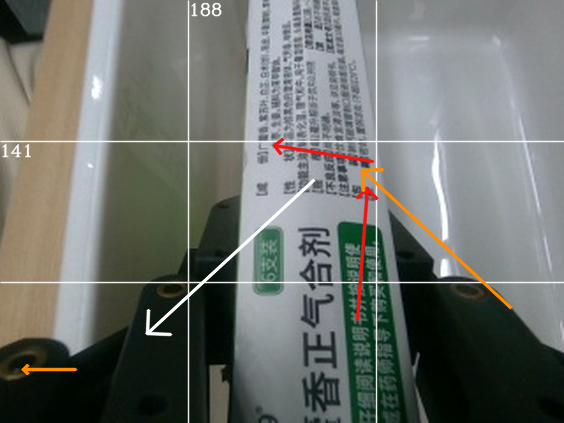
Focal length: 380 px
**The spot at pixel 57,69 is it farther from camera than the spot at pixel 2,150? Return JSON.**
{"answer": false}

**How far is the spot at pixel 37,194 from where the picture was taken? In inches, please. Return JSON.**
{"answer_in": 8.0}

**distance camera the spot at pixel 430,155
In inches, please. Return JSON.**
{"answer_in": 8.3}

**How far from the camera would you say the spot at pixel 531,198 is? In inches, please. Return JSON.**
{"answer_in": 8.0}

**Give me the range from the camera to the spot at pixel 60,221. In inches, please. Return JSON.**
{"answer_in": 7.8}

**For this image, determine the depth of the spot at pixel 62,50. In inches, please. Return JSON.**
{"answer_in": 8.8}

